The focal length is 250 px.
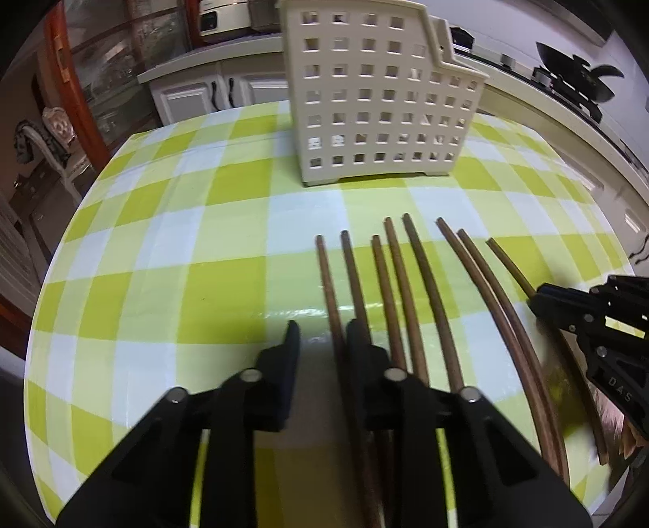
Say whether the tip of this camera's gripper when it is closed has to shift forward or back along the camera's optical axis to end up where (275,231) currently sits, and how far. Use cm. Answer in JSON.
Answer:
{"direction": "forward", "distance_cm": 4.0}

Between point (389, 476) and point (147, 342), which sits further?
point (147, 342)

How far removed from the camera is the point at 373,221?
0.174m

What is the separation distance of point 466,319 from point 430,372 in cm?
4.1

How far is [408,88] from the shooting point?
0.129 m

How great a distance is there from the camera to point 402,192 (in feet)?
0.629

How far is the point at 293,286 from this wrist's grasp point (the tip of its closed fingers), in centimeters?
3.4

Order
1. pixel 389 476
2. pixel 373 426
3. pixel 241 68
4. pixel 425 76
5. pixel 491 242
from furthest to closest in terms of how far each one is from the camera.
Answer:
pixel 241 68 > pixel 491 242 > pixel 425 76 > pixel 389 476 > pixel 373 426

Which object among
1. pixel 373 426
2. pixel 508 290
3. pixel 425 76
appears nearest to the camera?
pixel 373 426

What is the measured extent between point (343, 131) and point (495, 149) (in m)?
0.245

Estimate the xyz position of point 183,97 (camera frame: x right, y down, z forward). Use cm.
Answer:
(-46.5, -56.0, 58.8)

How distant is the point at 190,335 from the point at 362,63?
19.4cm

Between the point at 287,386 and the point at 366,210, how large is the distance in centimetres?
13.9

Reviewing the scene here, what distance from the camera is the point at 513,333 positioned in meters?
0.123

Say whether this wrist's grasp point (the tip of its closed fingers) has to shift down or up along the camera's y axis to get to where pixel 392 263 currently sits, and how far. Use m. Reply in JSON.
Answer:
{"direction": "up", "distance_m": 0.037}

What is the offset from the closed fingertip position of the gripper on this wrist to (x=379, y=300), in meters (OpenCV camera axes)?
(0.032, -0.016, 0.011)

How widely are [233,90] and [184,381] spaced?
0.719 m

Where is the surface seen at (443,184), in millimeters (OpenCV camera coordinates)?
(108, -75, 200)

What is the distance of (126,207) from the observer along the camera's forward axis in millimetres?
198

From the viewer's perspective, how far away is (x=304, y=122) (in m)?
0.145

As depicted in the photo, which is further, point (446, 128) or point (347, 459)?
point (446, 128)

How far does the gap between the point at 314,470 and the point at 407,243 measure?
5.82 inches

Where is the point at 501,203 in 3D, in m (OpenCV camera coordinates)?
(0.169, -0.061, 0.190)

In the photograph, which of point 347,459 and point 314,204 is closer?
point 347,459

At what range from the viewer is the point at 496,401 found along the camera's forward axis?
0.338 ft

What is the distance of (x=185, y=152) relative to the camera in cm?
24.4

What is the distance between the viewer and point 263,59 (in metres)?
0.438
